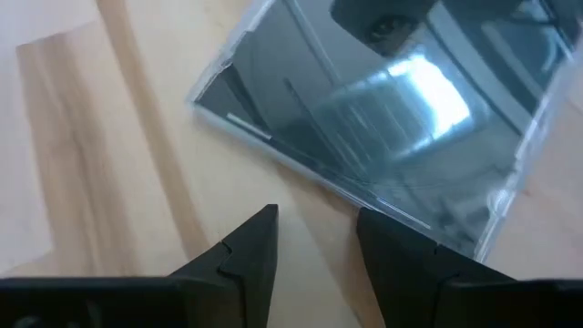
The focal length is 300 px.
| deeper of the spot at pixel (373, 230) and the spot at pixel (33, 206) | spot at pixel (33, 206) |
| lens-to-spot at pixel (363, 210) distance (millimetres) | 103 |
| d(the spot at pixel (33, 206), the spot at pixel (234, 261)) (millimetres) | 97 |
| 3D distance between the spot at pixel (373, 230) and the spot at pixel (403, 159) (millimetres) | 38 |
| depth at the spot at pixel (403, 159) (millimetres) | 115 |
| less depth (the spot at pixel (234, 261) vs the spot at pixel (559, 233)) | spot at pixel (234, 261) |
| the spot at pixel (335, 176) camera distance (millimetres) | 114 |
